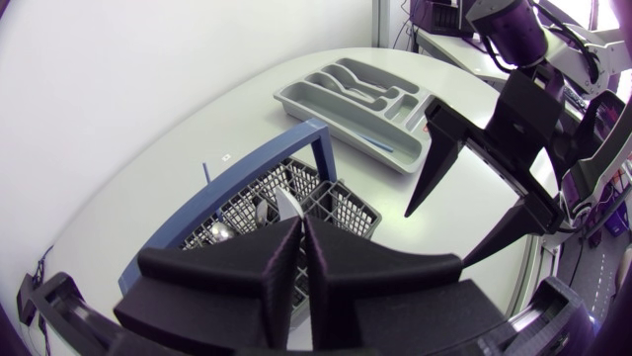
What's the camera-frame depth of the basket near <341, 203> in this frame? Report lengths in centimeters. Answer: 22.5 centimeters.
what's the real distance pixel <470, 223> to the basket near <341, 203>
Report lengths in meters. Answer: Approximately 0.264 meters.
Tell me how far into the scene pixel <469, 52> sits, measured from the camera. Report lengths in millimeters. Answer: The camera is 808 millimeters from pixel <469, 52>.
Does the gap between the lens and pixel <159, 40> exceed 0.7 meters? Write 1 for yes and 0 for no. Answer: 0
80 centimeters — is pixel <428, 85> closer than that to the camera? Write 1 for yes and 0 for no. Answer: 1
